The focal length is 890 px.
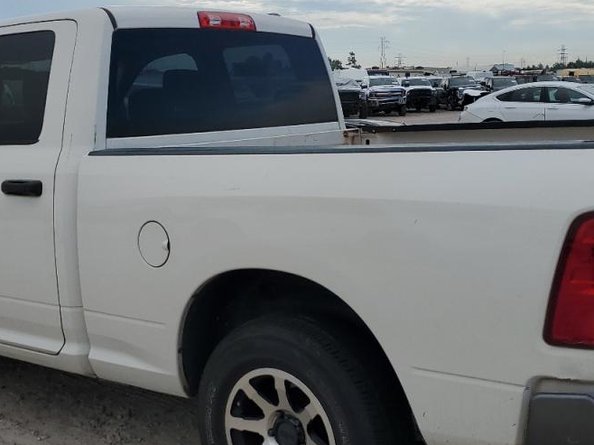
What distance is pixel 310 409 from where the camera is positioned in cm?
297

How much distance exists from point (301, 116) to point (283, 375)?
1956 millimetres

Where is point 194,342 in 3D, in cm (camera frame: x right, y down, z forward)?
(-40, 46, 342)

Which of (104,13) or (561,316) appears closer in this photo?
(561,316)

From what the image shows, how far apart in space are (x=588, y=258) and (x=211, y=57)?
229 centimetres

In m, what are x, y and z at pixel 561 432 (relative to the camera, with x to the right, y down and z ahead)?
(0.74, 0.59, 2.48)

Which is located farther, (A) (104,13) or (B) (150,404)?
(B) (150,404)

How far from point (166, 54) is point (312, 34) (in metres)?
1.15

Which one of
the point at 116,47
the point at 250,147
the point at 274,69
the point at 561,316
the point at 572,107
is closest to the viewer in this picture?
the point at 561,316

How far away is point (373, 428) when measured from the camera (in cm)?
281

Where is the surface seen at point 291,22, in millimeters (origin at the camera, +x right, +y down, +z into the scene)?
(-32, -1047, 4753)

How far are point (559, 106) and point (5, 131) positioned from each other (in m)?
17.7

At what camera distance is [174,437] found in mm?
4179

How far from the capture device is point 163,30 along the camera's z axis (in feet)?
13.0

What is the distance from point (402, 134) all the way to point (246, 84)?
1.07 meters

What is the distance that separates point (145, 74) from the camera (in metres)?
3.87

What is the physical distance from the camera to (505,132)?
452 cm

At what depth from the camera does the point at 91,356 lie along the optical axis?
3.65 metres

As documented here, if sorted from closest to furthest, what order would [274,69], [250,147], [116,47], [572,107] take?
1. [250,147]
2. [116,47]
3. [274,69]
4. [572,107]

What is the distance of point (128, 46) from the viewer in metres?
3.78

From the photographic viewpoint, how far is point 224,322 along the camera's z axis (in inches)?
138

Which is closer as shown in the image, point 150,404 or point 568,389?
point 568,389

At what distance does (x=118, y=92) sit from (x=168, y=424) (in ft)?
5.40
